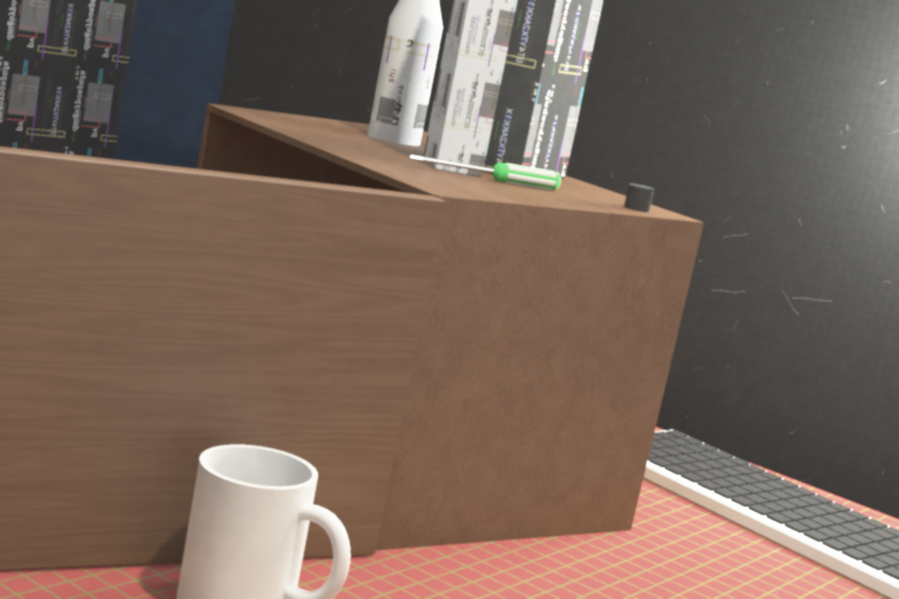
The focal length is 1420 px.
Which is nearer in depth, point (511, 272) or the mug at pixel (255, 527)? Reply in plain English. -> The mug at pixel (255, 527), it seems.
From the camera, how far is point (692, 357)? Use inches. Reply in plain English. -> The camera is 61.1 in from point (692, 357).
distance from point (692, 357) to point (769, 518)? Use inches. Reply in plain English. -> I get 14.1 in.
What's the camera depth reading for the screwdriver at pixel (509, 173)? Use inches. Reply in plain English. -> 43.4 in or so.
